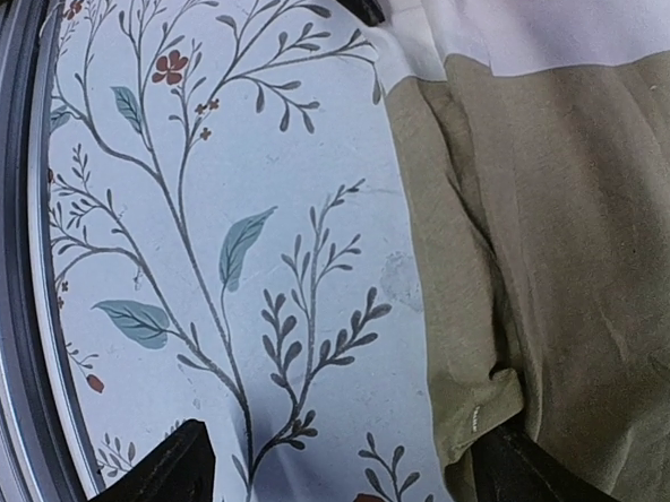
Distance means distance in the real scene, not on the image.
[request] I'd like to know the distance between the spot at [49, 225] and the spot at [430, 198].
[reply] Best guess: 14.5 centimeters.
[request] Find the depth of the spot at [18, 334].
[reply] Depth: 13.8 centimeters.
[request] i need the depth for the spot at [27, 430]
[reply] 12.5 centimeters from the camera.
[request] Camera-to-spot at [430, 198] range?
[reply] Looks like 10.0 centimeters.
